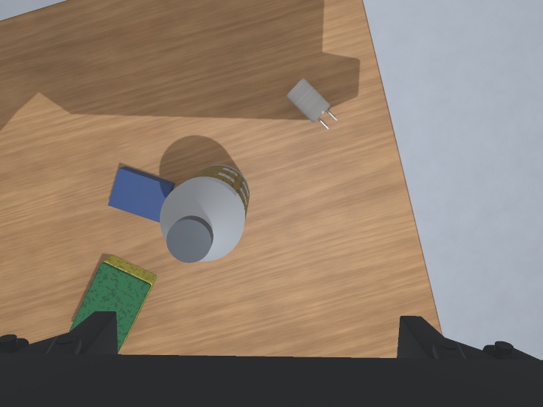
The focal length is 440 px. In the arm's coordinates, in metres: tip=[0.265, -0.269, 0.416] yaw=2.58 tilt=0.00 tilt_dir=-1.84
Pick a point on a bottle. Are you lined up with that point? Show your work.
Bottle: pixel (204, 210)
Spot straight below the gripper: (262, 187)
Gap right in the image: about -0.041 m
Gap up in the image: about 0.006 m (as if seen from straight overhead; perspective puts the point's pixel below the landing spot)
Image right, in the arm's axes = (cos(yaw), sin(yaw)) = (cos(2.58), sin(2.58)) = (-0.846, 0.533)
Image up, in the arm's axes = (-sin(yaw), cos(yaw)) = (-0.533, -0.846)
Move = gap right * image right + gap up * image up = -0.041 * (-0.846, 0.533) + 0.006 * (-0.533, -0.846) = (0.031, -0.027) m
Target = tip + move = (0.265, -0.269) + (0.031, -0.027) = (0.296, -0.296) m
Length of the move = sqrt(0.031^2 + (-0.027)^2) = 0.041 m
Lined up (within 0.02 m)? 0.041 >= 0.02, so no
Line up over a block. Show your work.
Block: pixel (139, 193)
Spot straight below the gripper: (262, 187)
Gap right in the image: about -0.132 m
Gap up in the image: about -0.006 m
Image right, in the arm's axes = (cos(yaw), sin(yaw)) = (cos(2.58), sin(2.58)) = (-0.846, 0.533)
Image up, in the arm's axes = (-sin(yaw), cos(yaw)) = (-0.533, -0.846)
Move = gap right * image right + gap up * image up = -0.132 * (-0.846, 0.533) + (-0.006) * (-0.533, -0.846) = (0.115, -0.065) m
Target = tip + move = (0.265, -0.269) + (0.115, -0.065) = (0.380, -0.334) m
Length of the move = sqrt(0.115^2 + (-0.065)^2) = 0.132 m
Lined up to begin with (within 0.02 m)? 0.132 >= 0.02, so no
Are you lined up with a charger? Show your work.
Charger: pixel (309, 101)
Spot straight below the gripper: (262, 187)
Gap right in the image: about 0.049 m
Gap up in the image: about 0.096 m
Image right, in the arm's axes = (cos(yaw), sin(yaw)) = (cos(2.58), sin(2.58)) = (-0.846, 0.533)
Image up, in the arm's axes = (-sin(yaw), cos(yaw)) = (-0.533, -0.846)
Move = gap right * image right + gap up * image up = 0.049 * (-0.846, 0.533) + 0.096 * (-0.533, -0.846) = (-0.093, -0.055) m
Target = tip + move = (0.265, -0.269) + (-0.093, -0.055) = (0.172, -0.324) m
Length of the move = sqrt((-0.093)^2 + (-0.055)^2) = 0.108 m
Lined up (within 0.02 m)? 0.108 >= 0.02, so no
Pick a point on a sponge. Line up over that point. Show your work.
Sponge: pixel (118, 294)
Spot straight below the gripper: (262, 187)
Gap right in the image: about -0.156 m
Gap up in the image: about -0.118 m
Image right, in the arm's axes = (cos(yaw), sin(yaw)) = (cos(2.58), sin(2.58)) = (-0.846, 0.533)
Image up, in the arm's axes = (-sin(yaw), cos(yaw)) = (-0.533, -0.846)
Move = gap right * image right + gap up * image up = -0.156 * (-0.846, 0.533) + (-0.118) * (-0.533, -0.846) = (0.195, 0.017) m
Target = tip + move = (0.265, -0.269) + (0.195, 0.017) = (0.460, -0.252) m
Length of the move = sqrt(0.195^2 + 0.017^2) = 0.196 m
Lined up to begin with (within 0.02 m)? 0.196 >= 0.02, so no
